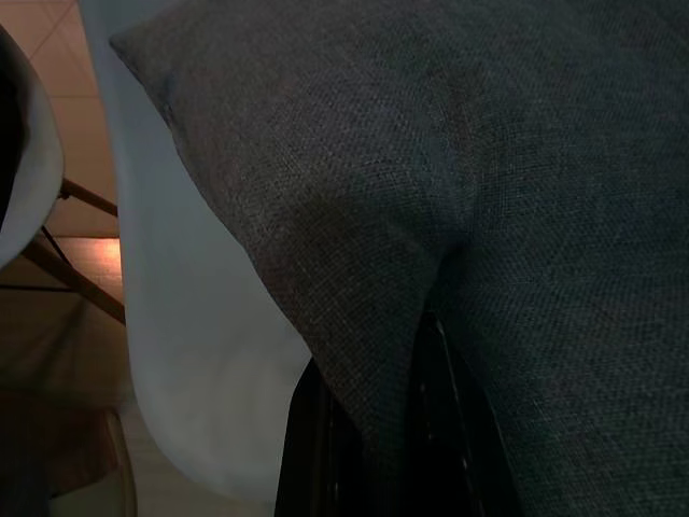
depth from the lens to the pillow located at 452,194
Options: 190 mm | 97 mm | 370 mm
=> 97 mm
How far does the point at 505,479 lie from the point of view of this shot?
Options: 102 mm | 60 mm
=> 60 mm
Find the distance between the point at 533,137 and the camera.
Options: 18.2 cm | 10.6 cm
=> 10.6 cm
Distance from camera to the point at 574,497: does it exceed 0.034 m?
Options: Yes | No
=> Yes
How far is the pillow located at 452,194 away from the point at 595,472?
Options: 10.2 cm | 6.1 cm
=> 6.1 cm
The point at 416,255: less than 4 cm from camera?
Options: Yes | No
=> No
